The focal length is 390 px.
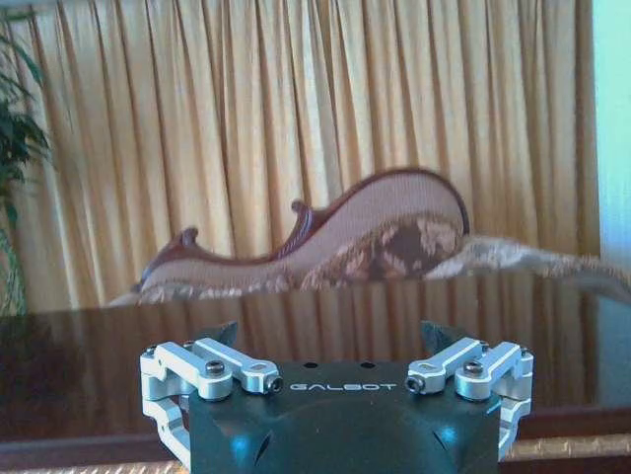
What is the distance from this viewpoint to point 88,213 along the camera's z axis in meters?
2.467

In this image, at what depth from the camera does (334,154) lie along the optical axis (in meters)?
2.395

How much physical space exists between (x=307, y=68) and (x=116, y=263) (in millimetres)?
1743

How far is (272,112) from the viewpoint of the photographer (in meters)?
2.395

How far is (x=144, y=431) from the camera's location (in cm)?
32.7

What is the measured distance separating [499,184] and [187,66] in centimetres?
207.7

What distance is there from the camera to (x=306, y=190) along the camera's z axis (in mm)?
2415

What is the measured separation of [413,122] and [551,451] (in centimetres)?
230.9

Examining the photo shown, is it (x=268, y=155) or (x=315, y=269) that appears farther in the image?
(x=268, y=155)

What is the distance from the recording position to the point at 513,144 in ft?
7.730

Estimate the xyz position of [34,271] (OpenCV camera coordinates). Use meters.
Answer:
(-1.847, 0.213, 2.549)

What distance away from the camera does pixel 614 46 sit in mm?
1769

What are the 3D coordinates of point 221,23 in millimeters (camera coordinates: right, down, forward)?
(-547, -1318, 2340)

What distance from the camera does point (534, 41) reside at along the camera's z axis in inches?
90.75

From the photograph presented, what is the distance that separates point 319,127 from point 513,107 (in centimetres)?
118.0

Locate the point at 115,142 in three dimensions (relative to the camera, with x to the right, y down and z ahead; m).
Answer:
(-1.238, -0.612, 2.434)

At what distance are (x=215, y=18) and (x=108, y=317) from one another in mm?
2226

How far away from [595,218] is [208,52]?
2615 mm

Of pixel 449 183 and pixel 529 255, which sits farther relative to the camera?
pixel 449 183

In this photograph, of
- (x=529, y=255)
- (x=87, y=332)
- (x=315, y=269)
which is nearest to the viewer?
(x=87, y=332)

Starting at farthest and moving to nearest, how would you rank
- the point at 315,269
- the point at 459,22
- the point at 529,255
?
1. the point at 459,22
2. the point at 315,269
3. the point at 529,255

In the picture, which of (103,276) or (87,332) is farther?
(103,276)

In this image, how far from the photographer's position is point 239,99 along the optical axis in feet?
7.879
